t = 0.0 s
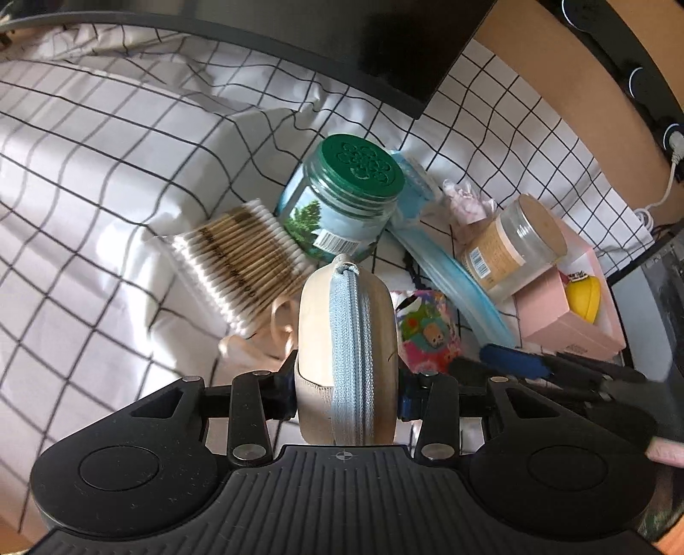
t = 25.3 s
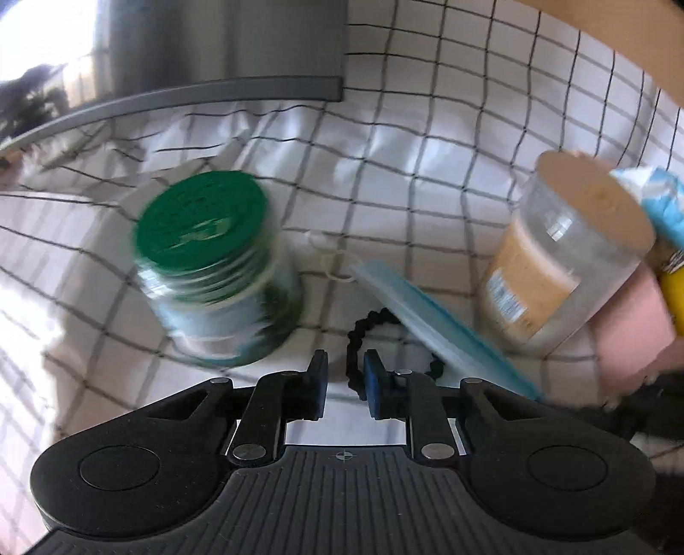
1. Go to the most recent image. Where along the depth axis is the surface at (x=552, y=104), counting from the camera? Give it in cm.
About 23.1 cm.
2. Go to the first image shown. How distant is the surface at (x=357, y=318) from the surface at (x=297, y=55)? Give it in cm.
Estimated: 28.1 cm.
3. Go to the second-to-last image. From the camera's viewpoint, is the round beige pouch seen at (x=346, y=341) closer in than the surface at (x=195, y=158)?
yes
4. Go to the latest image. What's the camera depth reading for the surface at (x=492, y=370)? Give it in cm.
Approximately 14.1 cm.
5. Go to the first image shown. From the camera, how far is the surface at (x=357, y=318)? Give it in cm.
Its depth is about 9.9 cm.
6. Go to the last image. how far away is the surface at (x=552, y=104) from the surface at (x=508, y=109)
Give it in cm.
roughly 5.9 cm
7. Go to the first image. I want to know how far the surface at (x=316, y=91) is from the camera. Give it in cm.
Roughly 32.8 cm.
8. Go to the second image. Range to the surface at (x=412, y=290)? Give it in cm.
Roughly 17.0 cm.
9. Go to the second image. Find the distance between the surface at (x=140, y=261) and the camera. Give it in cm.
It's 11.4 cm away.
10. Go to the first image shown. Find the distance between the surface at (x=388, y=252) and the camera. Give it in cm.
The camera is 29.7 cm from the surface at (x=388, y=252).
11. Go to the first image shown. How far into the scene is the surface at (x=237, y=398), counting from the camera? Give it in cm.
About 8.1 cm from the camera.
